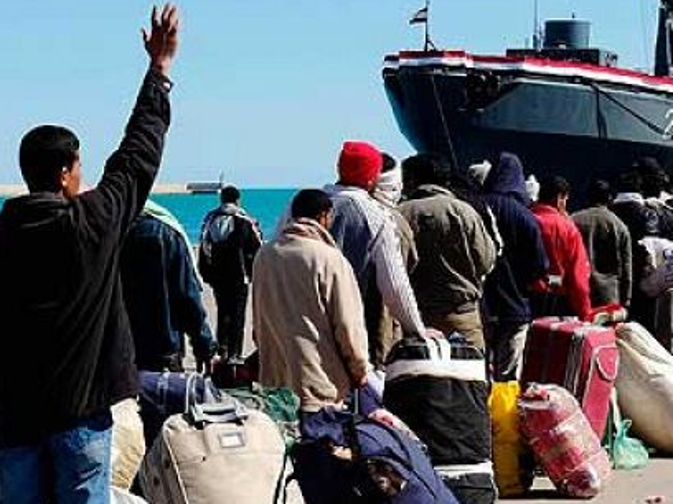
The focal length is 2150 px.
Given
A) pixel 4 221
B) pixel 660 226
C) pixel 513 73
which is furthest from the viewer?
pixel 513 73

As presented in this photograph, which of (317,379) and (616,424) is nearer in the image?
(317,379)

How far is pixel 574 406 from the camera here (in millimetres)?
11447

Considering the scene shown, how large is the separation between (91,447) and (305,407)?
2.75 meters

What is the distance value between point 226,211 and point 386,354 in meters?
7.35

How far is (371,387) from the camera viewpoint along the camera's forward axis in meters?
9.56

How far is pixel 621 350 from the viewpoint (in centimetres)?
1298

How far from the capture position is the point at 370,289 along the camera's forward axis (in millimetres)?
10677

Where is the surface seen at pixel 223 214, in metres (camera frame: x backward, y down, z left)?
(-17.97, -0.31, 0.94)

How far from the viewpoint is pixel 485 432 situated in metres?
9.95

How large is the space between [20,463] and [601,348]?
614cm

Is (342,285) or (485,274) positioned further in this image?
(485,274)

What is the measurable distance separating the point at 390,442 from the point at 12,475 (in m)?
1.81

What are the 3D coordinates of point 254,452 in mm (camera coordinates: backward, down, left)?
(-8087, 754, 307)

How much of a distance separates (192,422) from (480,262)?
386 cm

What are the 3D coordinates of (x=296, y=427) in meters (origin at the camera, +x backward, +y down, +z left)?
(-8.85, 0.72, 0.17)

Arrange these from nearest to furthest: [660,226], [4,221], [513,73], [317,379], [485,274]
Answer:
[4,221] < [317,379] < [485,274] < [660,226] < [513,73]

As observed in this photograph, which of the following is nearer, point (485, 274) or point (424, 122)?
point (485, 274)

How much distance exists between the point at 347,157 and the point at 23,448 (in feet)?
14.2

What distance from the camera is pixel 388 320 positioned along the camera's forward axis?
10863mm

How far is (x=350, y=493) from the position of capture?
25.9 feet

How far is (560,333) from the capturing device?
12.4 meters

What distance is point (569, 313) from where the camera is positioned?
13.6 meters
